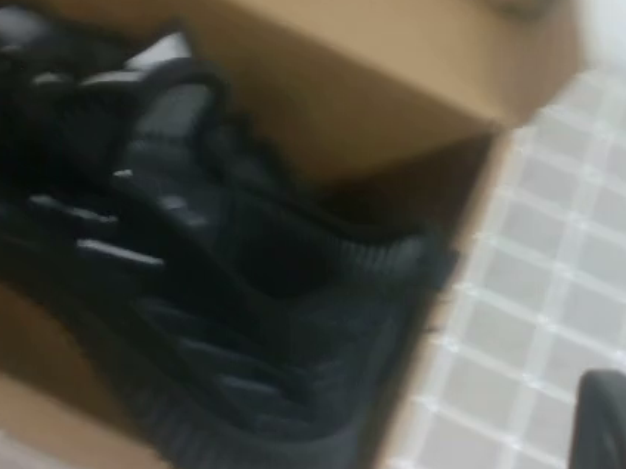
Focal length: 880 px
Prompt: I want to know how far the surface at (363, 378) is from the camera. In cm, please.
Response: 30.2 centimetres

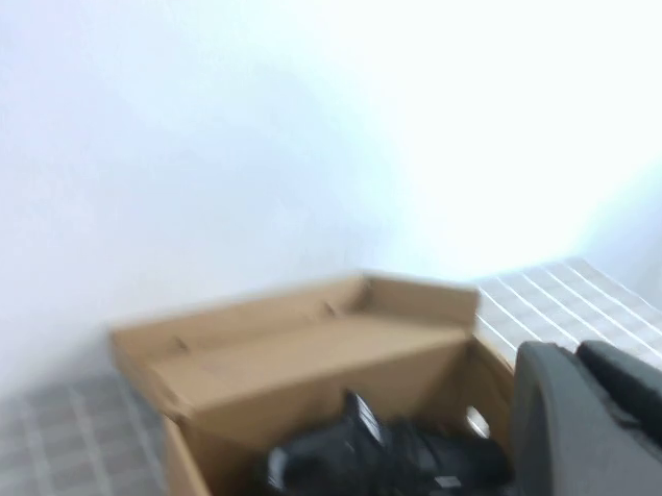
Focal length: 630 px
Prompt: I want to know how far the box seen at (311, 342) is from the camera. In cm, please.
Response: 69.1 centimetres

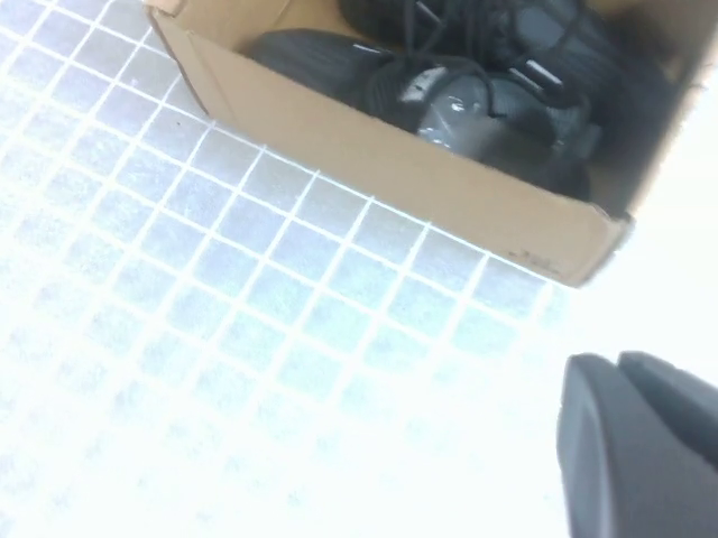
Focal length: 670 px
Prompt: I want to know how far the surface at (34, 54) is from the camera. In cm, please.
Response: 58.1 centimetres

